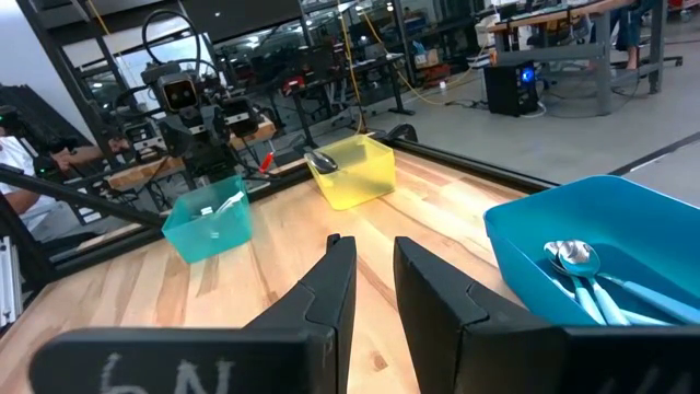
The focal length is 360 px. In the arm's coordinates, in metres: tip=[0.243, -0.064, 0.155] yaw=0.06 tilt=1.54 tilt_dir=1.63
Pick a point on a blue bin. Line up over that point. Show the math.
Blue bin: pixel (636, 223)
Spot straight below the gripper: below the image
Gap right in the image ≈ 0.203 m
Gap up in the image ≈ 0.170 m
Image right, in the arm's axes = (cos(yaw), sin(yaw)) = (cos(0.06), sin(0.06)) = (0.998, 0.060)
Image up, in the arm's axes = (-sin(yaw), cos(yaw)) = (-0.060, 0.998)
Move = gap right × image right + gap up × image up = 0.203 × (0.998, 0.060) + 0.170 × (-0.060, 0.998) = (0.192, 0.182) m
New position = tip + move = (0.243, -0.064) + (0.192, 0.182) = (0.435, 0.118) m
Length of the move = √(0.192² + 0.182²) = 0.265 m
Lined up before the move (within 0.02 m)? 0.265 ≥ 0.02, so no
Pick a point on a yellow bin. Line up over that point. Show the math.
Yellow bin: pixel (363, 180)
Spot straight below the gripper: below the image
Gap right in the image ≈ -0.018 m
Gap up in the image ≈ 0.377 m
Image right, in the arm's axes = (cos(yaw), sin(yaw)) = (cos(0.06), sin(0.06)) = (0.998, 0.060)
Image up, in the arm's axes = (-sin(yaw), cos(yaw)) = (-0.060, 0.998)
Move = gap right × image right + gap up × image up = -0.018 × (0.998, 0.060) + 0.377 × (-0.060, 0.998) = (-0.041, 0.375) m
New position = tip + move = (0.243, -0.064) + (-0.041, 0.375) = (0.202, 0.311) m
Length of the move = √((-0.041)² + 0.375²) = 0.377 m
Lined up before the move (within 0.02 m)? 0.377 ≥ 0.02, so no
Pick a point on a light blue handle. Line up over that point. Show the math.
Light blue handle: pixel (681, 311)
Spot straight below the gripper: below the image
Gap right in the image ≈ 0.173 m
Gap up in the image ≈ 0.090 m
Image right, in the arm's axes = (cos(yaw), sin(yaw)) = (cos(0.06), sin(0.06)) = (0.998, 0.060)
Image up, in the arm's axes = (-sin(yaw), cos(yaw)) = (-0.060, 0.998)
Move = gap right × image right + gap up × image up = 0.173 × (0.998, 0.060) + 0.090 × (-0.060, 0.998) = (0.167, 0.100) m
New position = tip + move = (0.243, -0.064) + (0.167, 0.100) = (0.410, 0.036) m
Length of the move = √(0.167² + 0.100²) = 0.195 m
Lined up before the move (within 0.02 m)? 0.195 ≥ 0.02, so no
